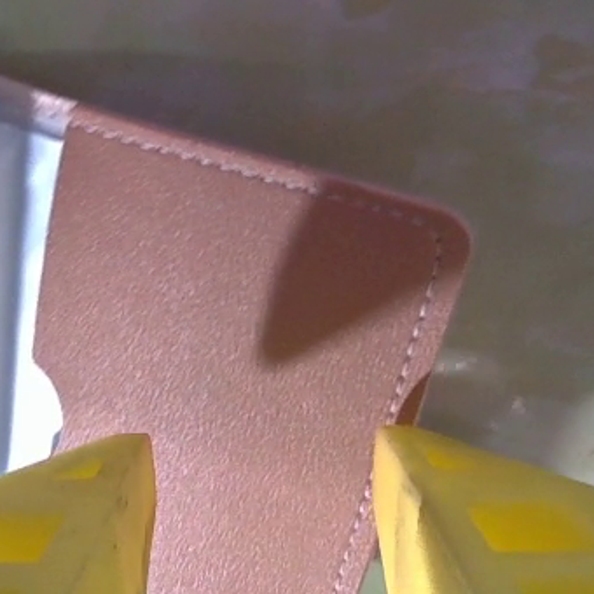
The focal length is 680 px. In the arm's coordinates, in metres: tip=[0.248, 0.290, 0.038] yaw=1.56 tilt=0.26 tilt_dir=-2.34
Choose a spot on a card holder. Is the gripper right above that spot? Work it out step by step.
Card holder: pixel (229, 352)
Spot straight below the gripper: (285, 389)
Offset right in the picture: about -0.009 m
Offset up in the picture: about 0.006 m
Picture right, in the arm's axes = (cos(yaw), sin(yaw)) = (cos(1.56), sin(1.56)) = (0.011, 1.000)
Picture up, in the arm's axes = (-sin(yaw), cos(yaw)) = (-1.000, 0.011)
Move = offset right * picture right + offset up * picture up = -0.009 * (0.011, 1.000) + 0.006 * (-1.000, 0.011) = (-0.006, -0.009) m
New position = tip + move = (0.248, 0.290) + (-0.006, -0.009) = (0.242, 0.281) m
Length of the move = sqrt((-0.006)^2 + (-0.009)^2) = 0.011 m
Lined up (within 0.02 m)? 0.011 < 0.02, so yes
